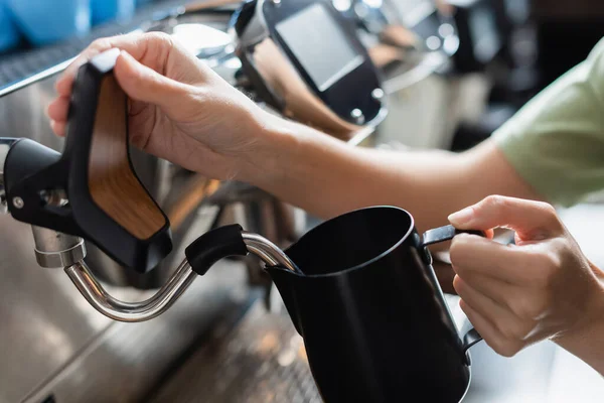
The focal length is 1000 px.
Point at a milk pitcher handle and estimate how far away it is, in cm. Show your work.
Location: (447, 237)
Endpoints: (441, 227), (470, 363)
Size in the image = sqrt((470 - 441)^2 + (363 - 227)^2) = 139 px
Physical size: about 8.7 cm
Distance from the camera = focal length * physical size / size in the image = 1000 * 8.7 / 139 = 62.6 cm
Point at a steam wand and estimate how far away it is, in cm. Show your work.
Location: (151, 306)
Endpoints: (42, 266), (298, 270)
Size in the image = sqrt((298 - 42)^2 + (270 - 266)^2) = 256 px
Physical size: about 15.9 cm
Distance from the camera = focal length * physical size / size in the image = 1000 * 15.9 / 256 = 62.1 cm
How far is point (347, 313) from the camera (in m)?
0.607
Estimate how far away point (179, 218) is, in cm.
84.2
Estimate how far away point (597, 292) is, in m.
0.703
